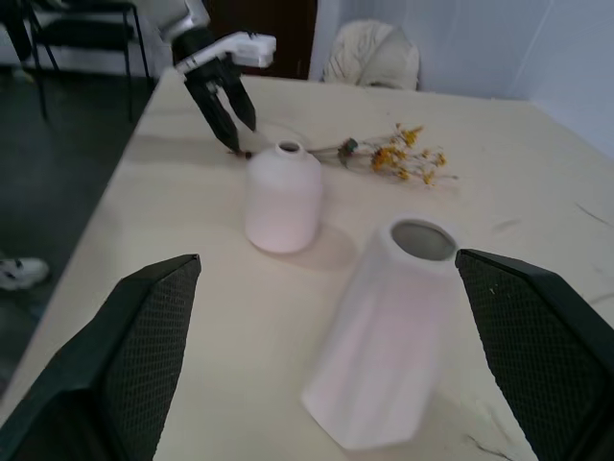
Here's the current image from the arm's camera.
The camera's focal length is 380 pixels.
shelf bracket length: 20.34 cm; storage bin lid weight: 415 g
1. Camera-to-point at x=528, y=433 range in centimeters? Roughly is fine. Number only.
7
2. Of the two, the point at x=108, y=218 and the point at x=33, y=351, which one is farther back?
point at x=108, y=218
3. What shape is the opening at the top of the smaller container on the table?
Round
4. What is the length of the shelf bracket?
The shelf bracket is 20.34 cm long.
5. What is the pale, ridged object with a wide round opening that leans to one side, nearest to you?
A white vase
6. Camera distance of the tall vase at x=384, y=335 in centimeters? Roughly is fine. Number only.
19
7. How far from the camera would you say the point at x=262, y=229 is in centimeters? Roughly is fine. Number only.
34
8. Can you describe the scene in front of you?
Two pale vases stand on a light-coloured table, with a sprig of dried yellow flowers lying behind them. Further back there is a dark and white gripper-like device on the table, and a dark chair stands on the dark floor beyond. Two dark gripper fingers reach in from the left and right edges of the view.
